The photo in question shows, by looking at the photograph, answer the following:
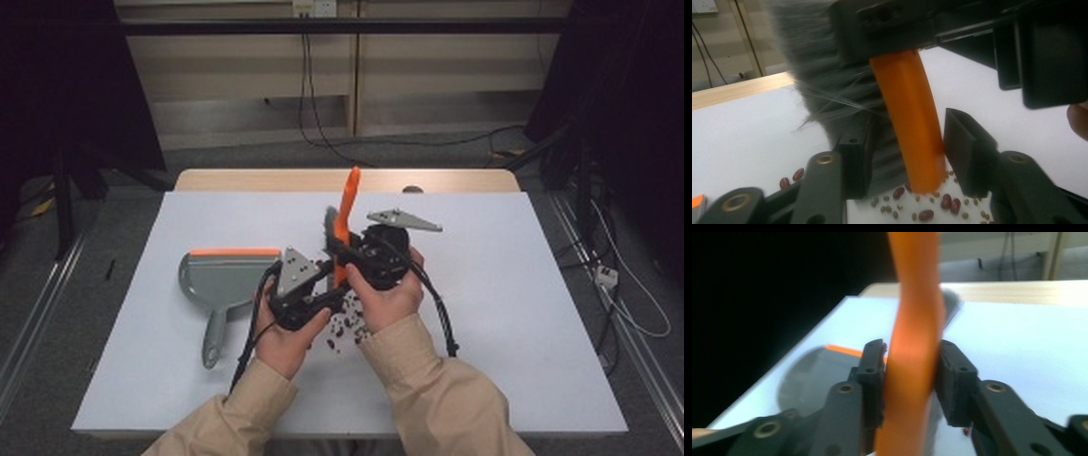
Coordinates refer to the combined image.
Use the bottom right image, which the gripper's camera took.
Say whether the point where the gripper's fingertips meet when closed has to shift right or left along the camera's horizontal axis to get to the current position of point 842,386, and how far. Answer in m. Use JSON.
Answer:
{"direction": "left", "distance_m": 0.024}

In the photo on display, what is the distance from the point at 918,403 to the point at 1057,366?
0.760ft

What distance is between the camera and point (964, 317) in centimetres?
34.2

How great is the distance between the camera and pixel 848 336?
1.379ft

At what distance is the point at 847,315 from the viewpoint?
1.590 ft

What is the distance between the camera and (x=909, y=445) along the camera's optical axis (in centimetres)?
9.0

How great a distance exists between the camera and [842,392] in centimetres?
6.4

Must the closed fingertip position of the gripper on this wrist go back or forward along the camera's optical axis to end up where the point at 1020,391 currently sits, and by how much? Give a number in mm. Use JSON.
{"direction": "forward", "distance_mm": 112}

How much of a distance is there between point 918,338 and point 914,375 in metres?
0.01

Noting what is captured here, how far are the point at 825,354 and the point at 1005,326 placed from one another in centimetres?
30.9

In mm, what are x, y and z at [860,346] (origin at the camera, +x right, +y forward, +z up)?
(-54, 382, -4)

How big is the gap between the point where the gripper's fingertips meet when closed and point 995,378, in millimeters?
181

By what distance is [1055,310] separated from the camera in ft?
0.95

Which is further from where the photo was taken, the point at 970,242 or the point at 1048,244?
the point at 970,242

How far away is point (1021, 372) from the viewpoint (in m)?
0.24

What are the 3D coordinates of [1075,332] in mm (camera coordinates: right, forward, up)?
(235, 254, 15)

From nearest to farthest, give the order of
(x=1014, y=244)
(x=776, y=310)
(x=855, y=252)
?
(x=776, y=310), (x=855, y=252), (x=1014, y=244)

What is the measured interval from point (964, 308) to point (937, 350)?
0.30 metres

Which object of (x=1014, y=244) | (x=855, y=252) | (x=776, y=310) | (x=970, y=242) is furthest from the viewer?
(x=970, y=242)

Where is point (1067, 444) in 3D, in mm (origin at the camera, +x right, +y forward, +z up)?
(48, 54, -27)

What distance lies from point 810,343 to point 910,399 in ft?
1.34

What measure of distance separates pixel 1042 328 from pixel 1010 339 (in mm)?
44

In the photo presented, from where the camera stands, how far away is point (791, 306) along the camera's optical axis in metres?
0.88

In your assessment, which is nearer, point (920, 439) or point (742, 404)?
point (920, 439)

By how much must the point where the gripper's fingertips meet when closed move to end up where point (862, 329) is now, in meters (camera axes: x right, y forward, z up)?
(-0.064, 0.307, 0.039)

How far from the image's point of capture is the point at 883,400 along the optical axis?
80mm

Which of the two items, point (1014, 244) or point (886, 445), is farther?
point (1014, 244)
